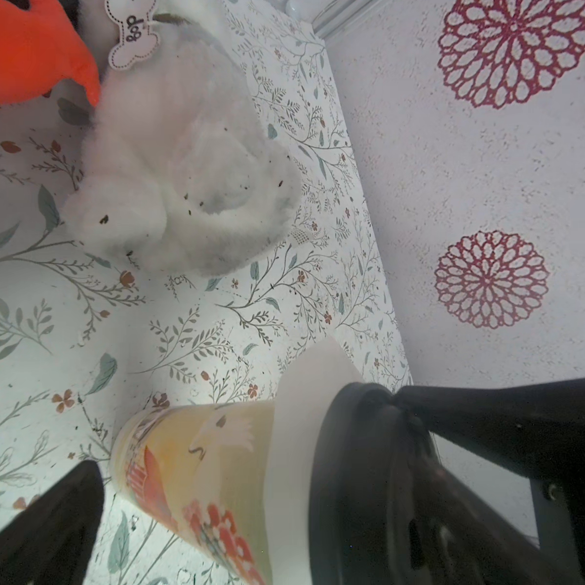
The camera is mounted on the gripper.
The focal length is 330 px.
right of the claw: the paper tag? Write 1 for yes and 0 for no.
0
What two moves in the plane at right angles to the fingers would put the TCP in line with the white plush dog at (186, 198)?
left by 4 cm / up by 5 cm
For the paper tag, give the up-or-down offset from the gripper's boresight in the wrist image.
up by 12 cm
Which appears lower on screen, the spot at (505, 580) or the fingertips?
the spot at (505, 580)
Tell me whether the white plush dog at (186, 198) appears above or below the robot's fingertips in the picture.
above
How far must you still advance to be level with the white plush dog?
11 cm
